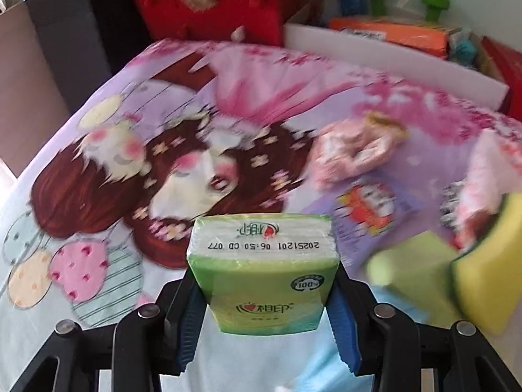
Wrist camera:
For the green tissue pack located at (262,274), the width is 4.8 cm.
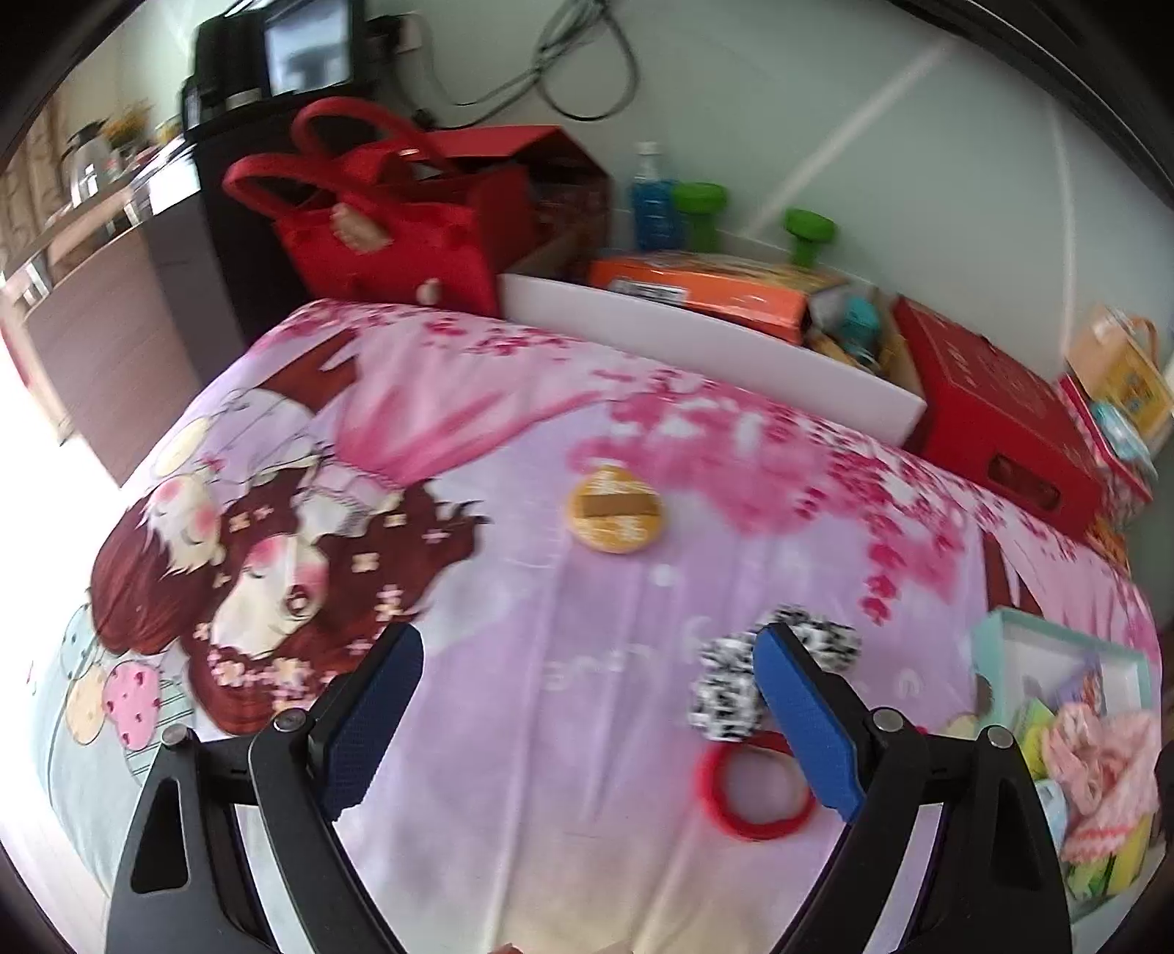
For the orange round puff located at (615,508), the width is 5.2 cm.
